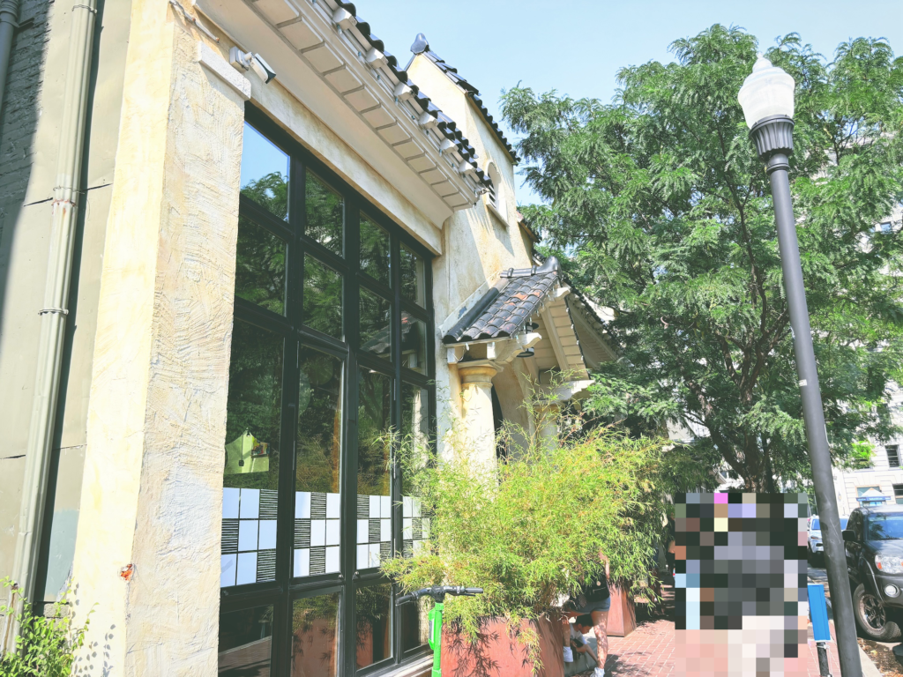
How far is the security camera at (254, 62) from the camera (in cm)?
512.9
